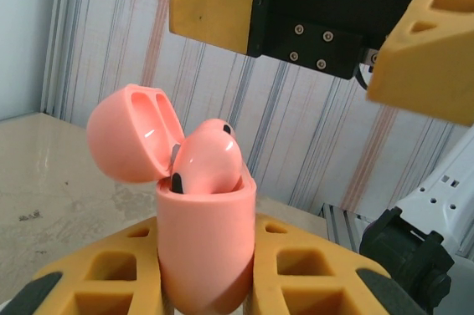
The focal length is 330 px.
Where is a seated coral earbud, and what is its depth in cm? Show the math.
Position in the image: (207, 168)
Edges: (175, 158), (241, 158)
Size in pixels = 241 - 175 = 66 px
Real size ≈ 1.4 cm
Depth = focal length × real size / size in pixels = 330 × 1.4 / 66 = 7.0 cm
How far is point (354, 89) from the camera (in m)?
0.67
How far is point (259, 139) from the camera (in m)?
0.74
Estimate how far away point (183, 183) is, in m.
0.07
